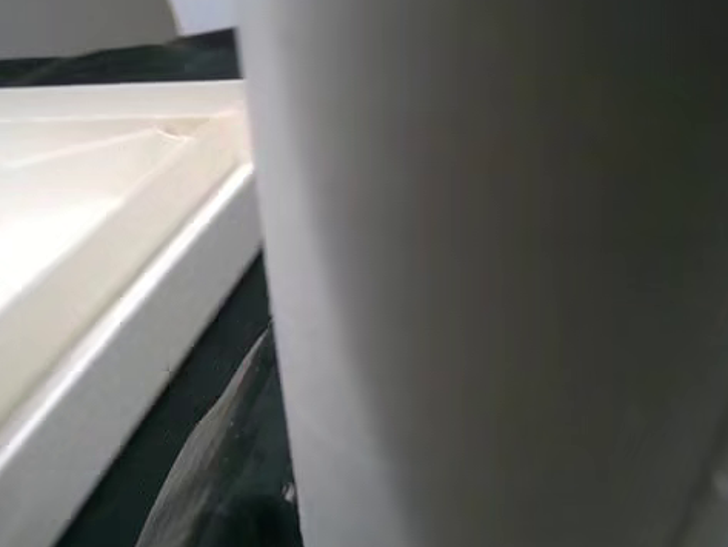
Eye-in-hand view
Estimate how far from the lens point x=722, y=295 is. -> The camera is separated from point x=722, y=295 by 51 millimetres.
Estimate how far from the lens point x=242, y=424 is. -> The camera is separated from point x=242, y=424 by 74 millimetres.
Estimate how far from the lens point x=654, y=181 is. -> The camera is separated from point x=654, y=181 by 47 millimetres.
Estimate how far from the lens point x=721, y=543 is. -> The camera is separated from point x=721, y=543 by 65 millimetres.
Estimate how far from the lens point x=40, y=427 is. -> The camera is separated from point x=40, y=427 by 182 millimetres.
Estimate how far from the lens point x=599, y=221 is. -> The camera is separated from point x=599, y=221 by 49 millimetres.
